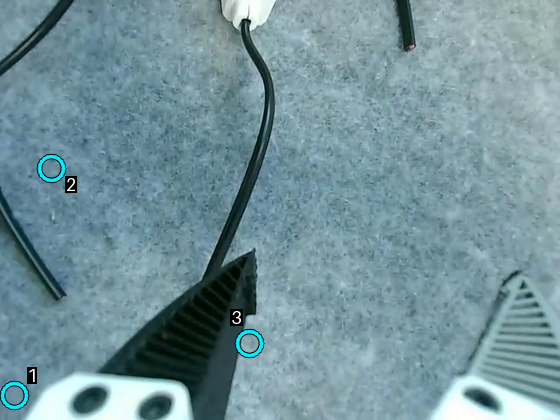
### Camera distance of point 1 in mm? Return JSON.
{"value_mm": 207}

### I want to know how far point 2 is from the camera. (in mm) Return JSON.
{"value_mm": 229}

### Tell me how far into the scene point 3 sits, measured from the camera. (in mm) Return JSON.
{"value_mm": 218}

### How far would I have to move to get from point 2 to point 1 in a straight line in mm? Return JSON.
{"value_mm": 122}

